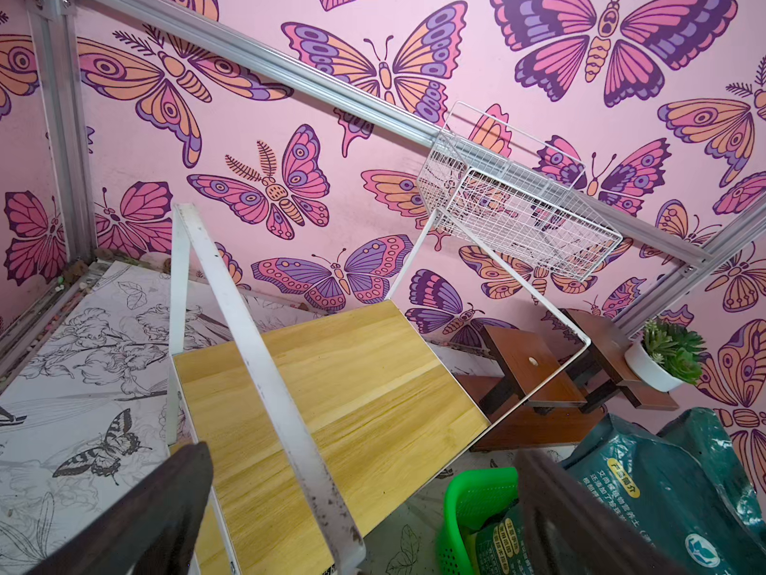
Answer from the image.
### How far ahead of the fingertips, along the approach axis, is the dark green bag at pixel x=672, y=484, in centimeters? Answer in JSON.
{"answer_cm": 10.4}

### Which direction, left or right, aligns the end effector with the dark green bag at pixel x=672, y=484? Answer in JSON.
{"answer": "right"}

